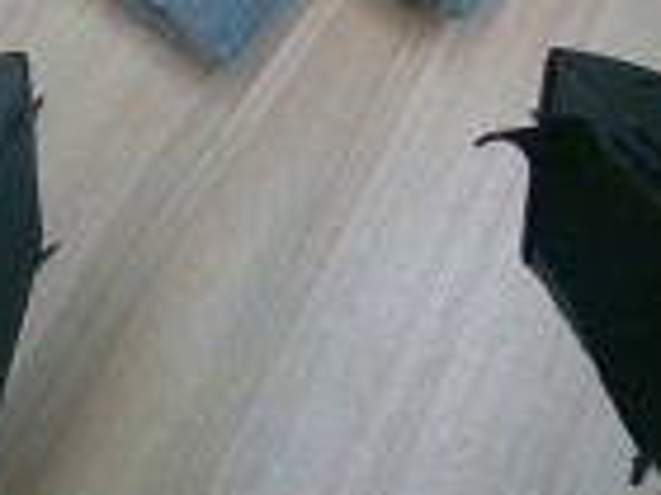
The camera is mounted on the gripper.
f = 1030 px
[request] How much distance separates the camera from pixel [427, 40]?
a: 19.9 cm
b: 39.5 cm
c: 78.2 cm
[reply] a
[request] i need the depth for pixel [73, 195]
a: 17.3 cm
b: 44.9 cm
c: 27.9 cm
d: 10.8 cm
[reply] a
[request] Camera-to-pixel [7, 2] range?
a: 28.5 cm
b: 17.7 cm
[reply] b
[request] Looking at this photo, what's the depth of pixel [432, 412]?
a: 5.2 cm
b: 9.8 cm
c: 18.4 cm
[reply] c
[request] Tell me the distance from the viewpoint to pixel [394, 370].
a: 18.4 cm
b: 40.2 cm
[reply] a
